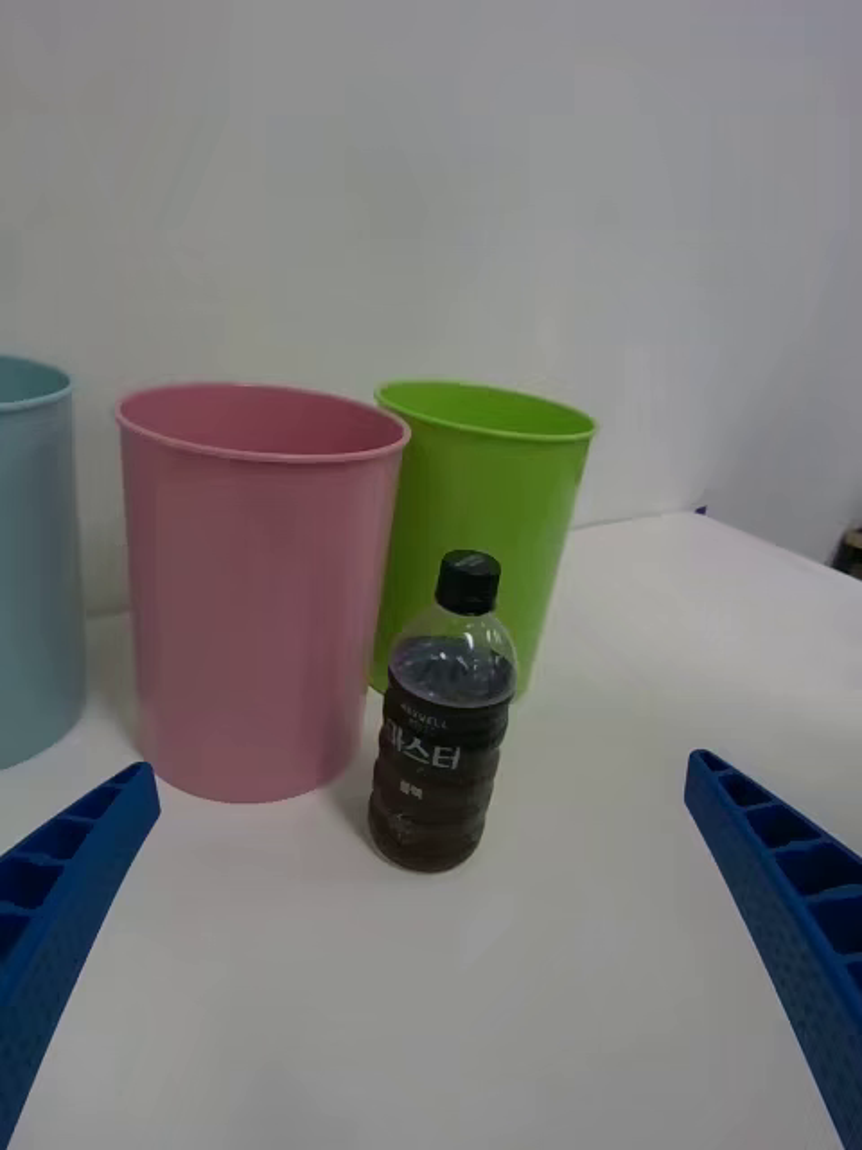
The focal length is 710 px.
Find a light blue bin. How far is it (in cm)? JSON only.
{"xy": [31, 557], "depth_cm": 39.0}
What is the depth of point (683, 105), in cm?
73.0
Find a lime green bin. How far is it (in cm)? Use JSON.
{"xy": [482, 525], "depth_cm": 47.2}
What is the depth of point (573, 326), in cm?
77.8
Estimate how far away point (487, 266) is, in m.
0.682
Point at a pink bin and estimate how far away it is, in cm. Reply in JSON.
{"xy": [255, 586], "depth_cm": 36.4}
